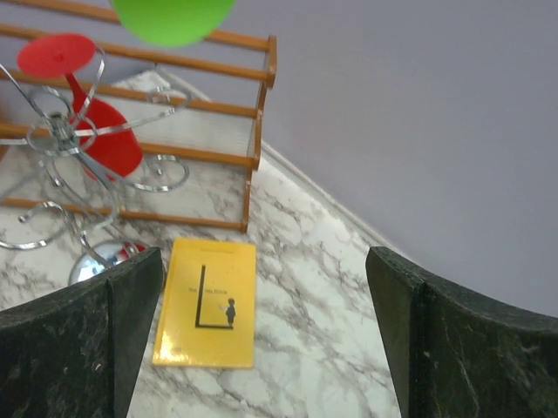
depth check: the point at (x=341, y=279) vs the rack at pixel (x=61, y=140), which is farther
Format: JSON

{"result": "point at (x=341, y=279)"}

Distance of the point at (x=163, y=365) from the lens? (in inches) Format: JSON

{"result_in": 19.6}

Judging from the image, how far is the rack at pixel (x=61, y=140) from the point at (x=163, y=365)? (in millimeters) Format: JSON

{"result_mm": 345}

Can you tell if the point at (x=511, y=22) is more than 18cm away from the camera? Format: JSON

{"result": true}

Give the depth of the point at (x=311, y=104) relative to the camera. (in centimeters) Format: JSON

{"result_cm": 68.4}

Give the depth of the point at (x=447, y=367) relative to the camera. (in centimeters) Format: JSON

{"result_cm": 8.1}

